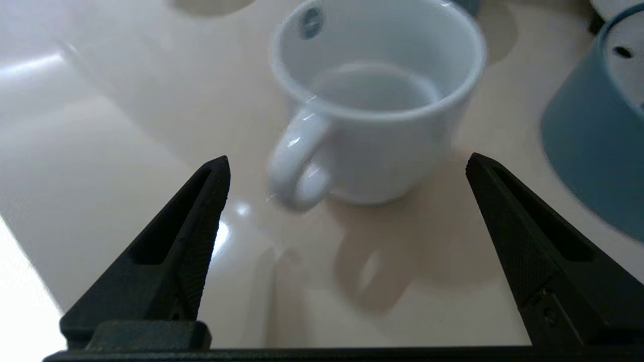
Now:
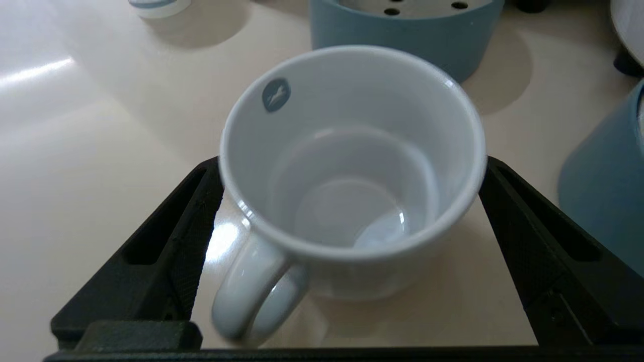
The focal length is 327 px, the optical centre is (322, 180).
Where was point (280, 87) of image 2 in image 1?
[315, 17]
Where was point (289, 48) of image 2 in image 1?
hidden
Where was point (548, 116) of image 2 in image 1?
[530, 70]
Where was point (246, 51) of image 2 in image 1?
[263, 16]
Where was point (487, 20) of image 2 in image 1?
out of view
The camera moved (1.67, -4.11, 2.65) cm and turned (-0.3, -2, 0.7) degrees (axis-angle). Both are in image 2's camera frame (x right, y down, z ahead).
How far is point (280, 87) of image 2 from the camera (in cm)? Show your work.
Same point in image 1: (315, 17)
Lens distortion: small
Without the rotation = (315, 17) rotated by (0.3, 2, -0.7) degrees = (324, 15)
Parallax in y = 15 - 87 = -72 px
Pixels from centre = 15 - 180 = -165 px
Depth = (focal length * move down - pixels from centre * move ahead) / parallax = (327 * (-4.11) - (-165) * 2.65) / (-72) = (-1343.97 - (-437.25)) / (-72) = -906.72 / (-72) = 12.6 cm
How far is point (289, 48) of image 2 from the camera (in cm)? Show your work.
Same point in image 1: hidden, so can't triangulate
Depth by eye ≈ 25.4 cm
